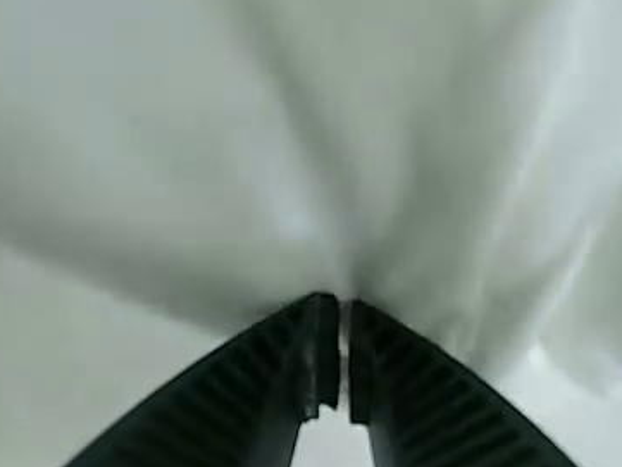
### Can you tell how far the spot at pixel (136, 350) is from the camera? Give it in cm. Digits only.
13.9

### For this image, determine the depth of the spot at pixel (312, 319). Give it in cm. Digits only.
12.2

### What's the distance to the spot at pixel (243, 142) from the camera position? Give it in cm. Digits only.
12.1

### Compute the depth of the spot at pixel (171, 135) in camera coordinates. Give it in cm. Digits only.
12.1

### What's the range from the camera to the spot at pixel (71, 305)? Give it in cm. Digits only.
13.6

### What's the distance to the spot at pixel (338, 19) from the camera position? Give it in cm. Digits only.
11.0

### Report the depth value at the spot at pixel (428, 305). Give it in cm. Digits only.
12.8

